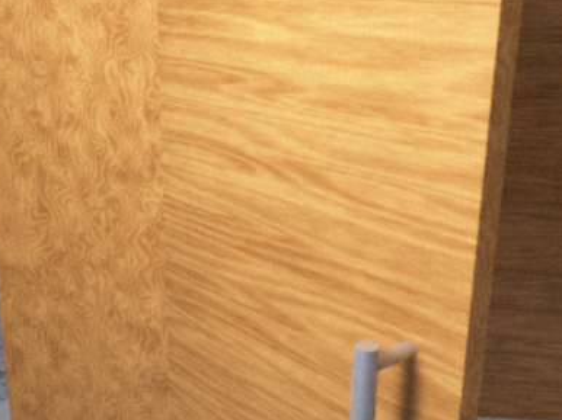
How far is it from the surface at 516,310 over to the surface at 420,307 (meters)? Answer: 0.646 meters.
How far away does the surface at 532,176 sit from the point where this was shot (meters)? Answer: 0.922 meters.
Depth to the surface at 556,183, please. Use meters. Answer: 0.922 meters.
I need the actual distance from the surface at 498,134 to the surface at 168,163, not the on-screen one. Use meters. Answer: 0.232 meters.
